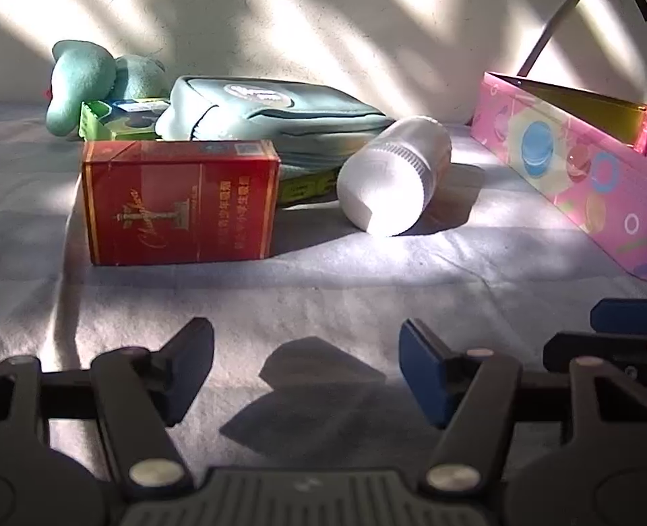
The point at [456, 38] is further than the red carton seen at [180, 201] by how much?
~0.275 meters.
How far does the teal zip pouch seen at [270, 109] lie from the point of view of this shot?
~0.268 meters.
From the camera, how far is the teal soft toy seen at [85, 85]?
~0.334 meters.
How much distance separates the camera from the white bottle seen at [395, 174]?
~0.265 meters.
